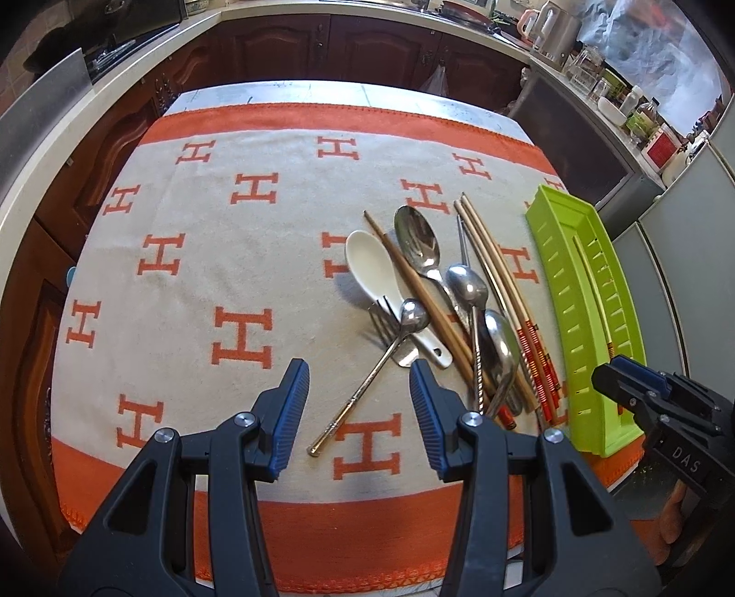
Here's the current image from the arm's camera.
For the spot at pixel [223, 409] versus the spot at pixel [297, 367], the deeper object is the spot at pixel [223, 409].
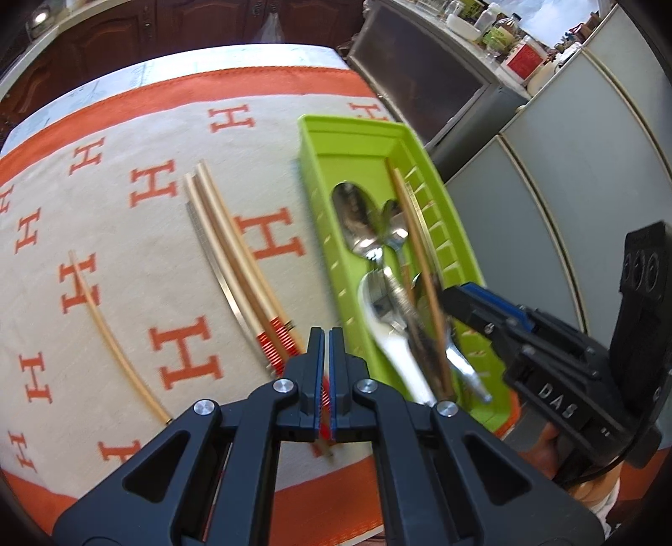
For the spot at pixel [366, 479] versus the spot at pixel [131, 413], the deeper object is the spot at pixel [366, 479].
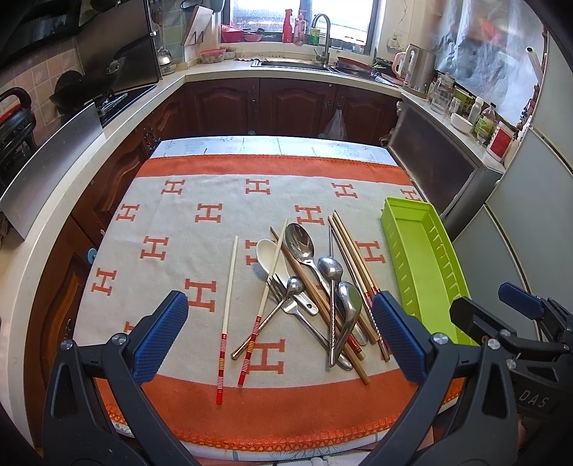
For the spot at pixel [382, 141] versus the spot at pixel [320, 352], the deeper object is the spot at pixel [382, 141].
